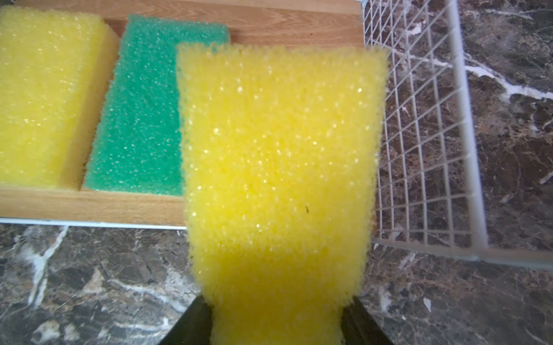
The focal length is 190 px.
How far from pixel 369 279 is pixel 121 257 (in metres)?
0.176

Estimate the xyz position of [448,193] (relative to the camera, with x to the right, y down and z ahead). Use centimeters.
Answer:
(13.6, 1.0, 15.1)

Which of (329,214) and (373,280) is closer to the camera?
(329,214)

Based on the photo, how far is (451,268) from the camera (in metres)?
0.142

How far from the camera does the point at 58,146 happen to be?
11.7 centimetres

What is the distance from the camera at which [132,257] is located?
136mm

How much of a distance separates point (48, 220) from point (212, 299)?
13.8cm

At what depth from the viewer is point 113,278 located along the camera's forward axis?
0.436ft

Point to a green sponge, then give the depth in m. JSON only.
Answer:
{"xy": [143, 119], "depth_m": 0.120}

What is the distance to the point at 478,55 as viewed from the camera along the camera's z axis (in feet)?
0.593

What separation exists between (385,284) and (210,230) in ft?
0.448

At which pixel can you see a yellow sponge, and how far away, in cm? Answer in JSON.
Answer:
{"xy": [278, 149], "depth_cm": 6.1}

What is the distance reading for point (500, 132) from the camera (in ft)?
0.545

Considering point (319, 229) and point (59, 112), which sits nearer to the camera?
point (319, 229)

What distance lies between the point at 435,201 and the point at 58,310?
0.278m

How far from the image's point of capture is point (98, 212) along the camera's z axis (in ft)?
0.417

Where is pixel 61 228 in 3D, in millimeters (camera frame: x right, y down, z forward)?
(-152, 33, 139)

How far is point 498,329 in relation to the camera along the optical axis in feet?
0.444

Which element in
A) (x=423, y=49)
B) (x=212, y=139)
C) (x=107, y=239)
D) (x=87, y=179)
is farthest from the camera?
(x=423, y=49)

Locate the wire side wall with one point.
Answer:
(419, 149)
